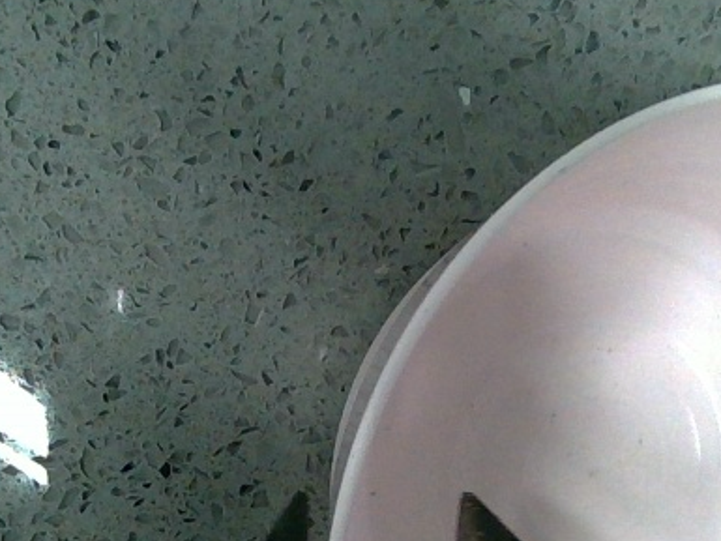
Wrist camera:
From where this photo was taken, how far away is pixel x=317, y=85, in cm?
12.7
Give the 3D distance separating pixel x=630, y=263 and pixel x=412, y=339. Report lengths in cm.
6.3
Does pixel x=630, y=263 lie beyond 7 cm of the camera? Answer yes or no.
yes
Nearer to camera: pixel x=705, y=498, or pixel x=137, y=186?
pixel x=137, y=186
